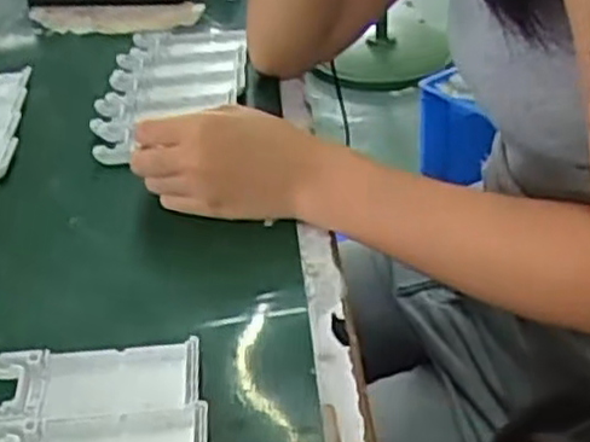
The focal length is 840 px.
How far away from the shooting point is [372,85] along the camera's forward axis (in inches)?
96.07

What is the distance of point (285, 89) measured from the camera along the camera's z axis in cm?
66.0

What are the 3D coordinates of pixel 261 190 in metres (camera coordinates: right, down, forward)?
(-0.020, -0.018, 0.492)

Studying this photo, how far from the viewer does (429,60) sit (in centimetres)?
259.2

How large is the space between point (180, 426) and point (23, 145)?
30.0 centimetres

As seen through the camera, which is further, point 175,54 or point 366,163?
point 175,54

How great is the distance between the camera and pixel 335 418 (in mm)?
384

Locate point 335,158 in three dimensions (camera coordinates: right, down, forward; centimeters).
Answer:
(2.3, -3.5, 47.9)

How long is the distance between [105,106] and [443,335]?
0.31m

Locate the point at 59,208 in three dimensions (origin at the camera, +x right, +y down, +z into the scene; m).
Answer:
(-0.159, -0.009, 0.558)

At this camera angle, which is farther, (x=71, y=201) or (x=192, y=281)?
(x=71, y=201)

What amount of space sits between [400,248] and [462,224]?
1.64 inches

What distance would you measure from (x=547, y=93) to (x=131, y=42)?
401mm

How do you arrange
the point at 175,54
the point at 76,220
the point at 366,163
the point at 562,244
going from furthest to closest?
1. the point at 175,54
2. the point at 76,220
3. the point at 366,163
4. the point at 562,244

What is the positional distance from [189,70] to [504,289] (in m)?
0.36

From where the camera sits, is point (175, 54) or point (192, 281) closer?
point (192, 281)

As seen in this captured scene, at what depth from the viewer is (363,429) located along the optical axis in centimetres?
37.9

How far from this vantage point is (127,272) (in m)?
0.50

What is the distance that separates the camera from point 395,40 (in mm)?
2526

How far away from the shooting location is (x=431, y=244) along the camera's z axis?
1.521 feet

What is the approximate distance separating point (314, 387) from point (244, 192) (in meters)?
0.14

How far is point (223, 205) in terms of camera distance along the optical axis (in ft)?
1.66

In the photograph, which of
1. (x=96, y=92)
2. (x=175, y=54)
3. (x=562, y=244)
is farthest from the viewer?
(x=175, y=54)
